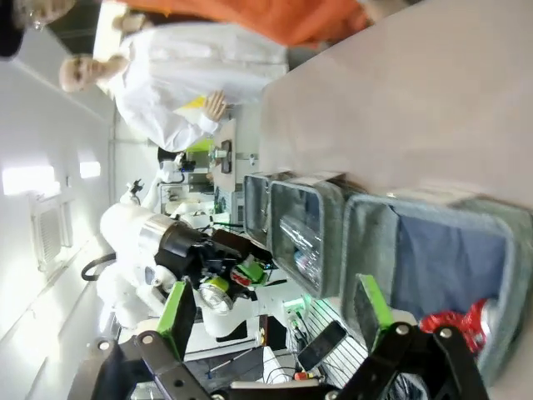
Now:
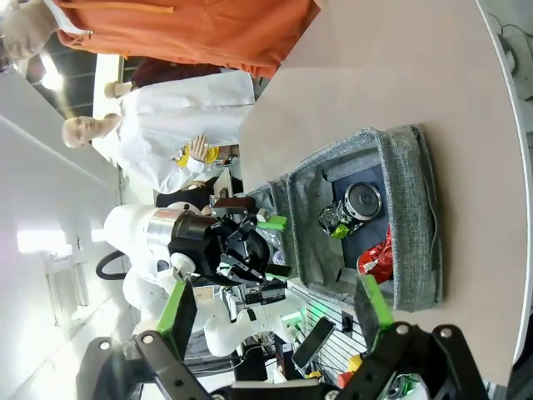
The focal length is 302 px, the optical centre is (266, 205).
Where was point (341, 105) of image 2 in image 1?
[434, 129]
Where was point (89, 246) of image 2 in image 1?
[78, 183]
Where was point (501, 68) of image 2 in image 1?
out of view
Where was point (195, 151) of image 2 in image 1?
[210, 108]
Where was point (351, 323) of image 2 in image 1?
hidden
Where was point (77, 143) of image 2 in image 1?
[76, 87]
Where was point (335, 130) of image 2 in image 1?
[417, 154]
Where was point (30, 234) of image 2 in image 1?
[17, 173]
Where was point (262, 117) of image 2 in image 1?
[301, 89]
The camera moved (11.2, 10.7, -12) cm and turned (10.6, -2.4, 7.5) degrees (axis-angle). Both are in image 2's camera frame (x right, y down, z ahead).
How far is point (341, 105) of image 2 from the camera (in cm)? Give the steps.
Same point in image 1: (434, 129)
Lens distortion: too large to triangulate
Depth ≈ 50.1 cm
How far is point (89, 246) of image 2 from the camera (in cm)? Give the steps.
Same point in image 1: (78, 183)
Lens distortion: too large to triangulate
Depth ≈ 352.1 cm
